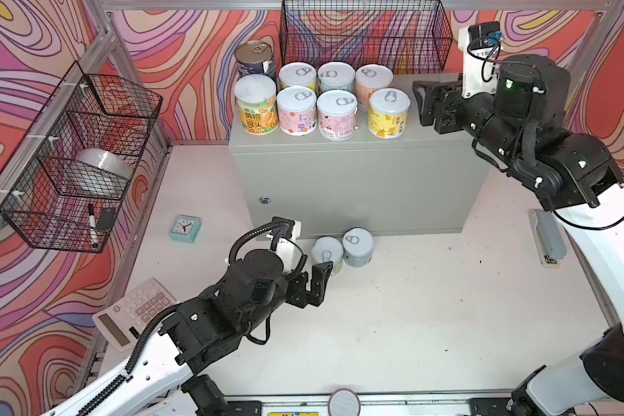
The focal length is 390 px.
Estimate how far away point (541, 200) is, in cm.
44.8
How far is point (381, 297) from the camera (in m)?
0.914
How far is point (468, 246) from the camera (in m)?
1.005
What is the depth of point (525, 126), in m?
0.431
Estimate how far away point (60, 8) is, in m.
0.807
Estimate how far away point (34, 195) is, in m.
0.697
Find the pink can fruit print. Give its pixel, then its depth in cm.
(337, 107), 73.0 cm
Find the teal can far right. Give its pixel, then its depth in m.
(332, 75), 0.787 m
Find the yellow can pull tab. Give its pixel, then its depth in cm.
(295, 73), 79.0 cm
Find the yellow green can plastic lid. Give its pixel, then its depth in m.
(256, 93), 0.706 m
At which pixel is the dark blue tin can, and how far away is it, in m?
(254, 56), 0.750 m
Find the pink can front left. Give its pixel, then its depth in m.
(297, 104), 0.730 m
